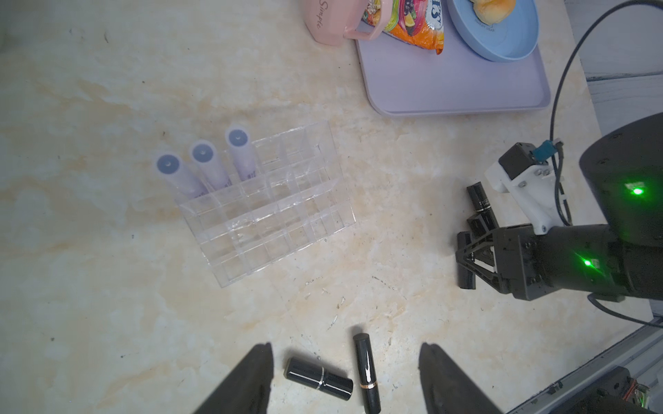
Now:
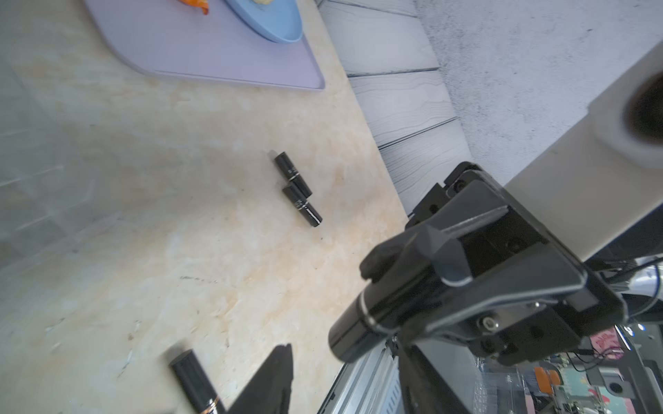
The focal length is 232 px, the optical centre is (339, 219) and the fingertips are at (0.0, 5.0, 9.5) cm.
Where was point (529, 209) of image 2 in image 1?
out of view
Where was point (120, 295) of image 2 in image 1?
[339, 276]
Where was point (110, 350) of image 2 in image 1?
[328, 309]
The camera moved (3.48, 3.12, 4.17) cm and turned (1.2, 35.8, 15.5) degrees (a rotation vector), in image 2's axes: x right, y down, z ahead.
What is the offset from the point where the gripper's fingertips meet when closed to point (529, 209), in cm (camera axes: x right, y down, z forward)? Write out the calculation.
Same point in image 1: out of view, so can't triangulate
Depth by eye ≈ 12.1 cm
Right of the camera = (x - centre x) · depth / focal length = (529 - 339) · 12.1 / 232 = 9.9 cm
Down from the camera = (y - centre y) · depth / focal length = (209 - 219) · 12.1 / 232 = -0.5 cm
From the fingertips = (right, down, depth) - fingertips = (9.9, -0.5, 12.1) - (0.0, 5.0, 9.5) = (9.9, -5.5, 2.6) cm
Between the fingers? no
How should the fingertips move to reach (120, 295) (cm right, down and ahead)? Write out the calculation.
Same point in image 1: (339, 276)
Lens distortion: small
With the camera's turn undone = (339, 276) rotated by (-1.2, -35.8, -15.5) degrees = (195, 314)
Shift in x = 195 - 120 = 75 px
Pixels from centre = 195 - 339 = -144 px
Depth = (focal length · move right - pixels from centre · move ahead) / shift = (232 · 3.48 - (-144) · 4.17) / 75 = (807.36 - (-600.48)) / 75 = 1407.84 / 75 = 18.8 cm
Right of the camera ≈ -17.8 cm
Down from the camera ≈ 5.8 cm
From the fingertips = (right, down, depth) - fingertips = (-17.8, 5.8, 18.8) - (0.0, 5.0, 9.5) = (-17.8, 0.8, 9.3) cm
Between the fingers? no
